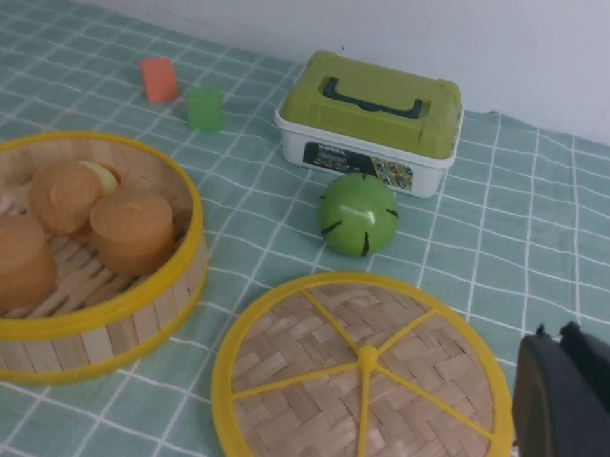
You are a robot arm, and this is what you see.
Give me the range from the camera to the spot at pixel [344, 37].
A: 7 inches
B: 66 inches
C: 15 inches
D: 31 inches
D
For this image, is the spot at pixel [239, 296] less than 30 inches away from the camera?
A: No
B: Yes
B
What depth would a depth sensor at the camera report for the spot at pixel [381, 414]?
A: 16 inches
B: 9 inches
A
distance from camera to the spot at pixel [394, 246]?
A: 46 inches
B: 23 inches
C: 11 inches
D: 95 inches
B
